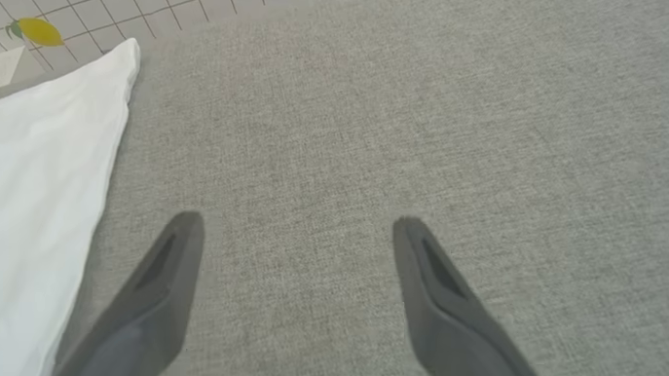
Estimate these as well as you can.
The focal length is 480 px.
Between the surface at (293, 134) and the surface at (470, 222), the greater distance from the camera belongs to the surface at (293, 134).
The picture puts the surface at (512, 28) at a depth of 22.5 cm.
Relative to the camera, the surface at (233, 370) sits at a depth of 14.4 cm.
Of the surface at (487, 273) and the surface at (117, 358), the more remote from the camera is the surface at (487, 273).
The distance between the lens and the surface at (236, 372) is 14.3 cm.
